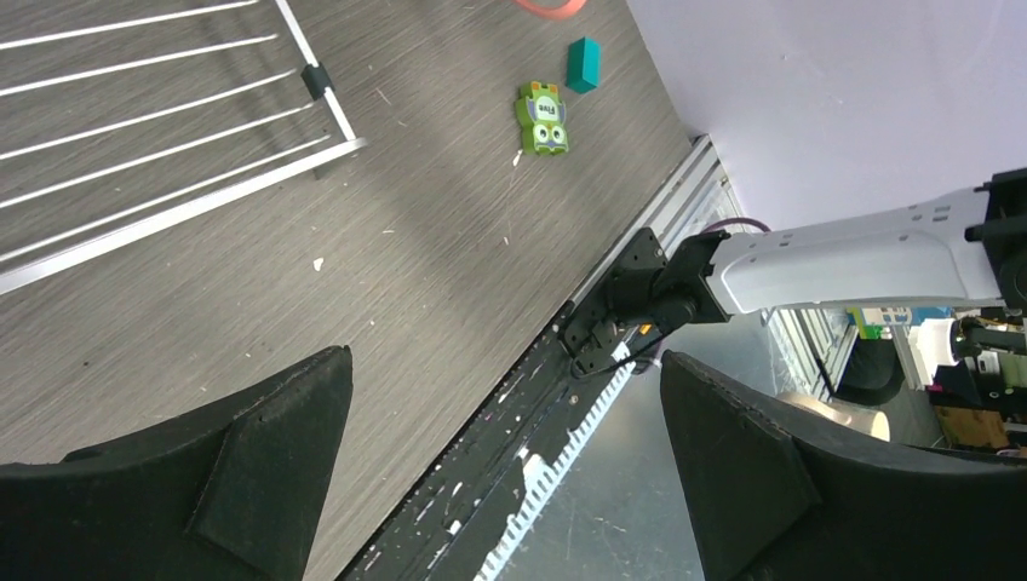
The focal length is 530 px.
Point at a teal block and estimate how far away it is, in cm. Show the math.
Pixel: (583, 53)
Edges: (581, 92), (586, 38)
Size in pixels = sqrt((586 - 581)**2 + (92 - 38)**2) = 54 px
True size ~ 5.7 cm
Depth = focal length * true size / size in pixels = 530 * 5.7 / 54 = 55.9 cm
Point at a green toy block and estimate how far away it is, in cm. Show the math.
Pixel: (540, 108)
Edges: (538, 81), (544, 154)
Size in pixels = sqrt((544 - 538)**2 + (154 - 81)**2) = 73 px
True size ~ 7.3 cm
Depth = focal length * true size / size in pixels = 530 * 7.3 / 73 = 53.0 cm
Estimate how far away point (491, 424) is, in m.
0.496
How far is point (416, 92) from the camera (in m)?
0.461
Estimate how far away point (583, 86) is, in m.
0.575
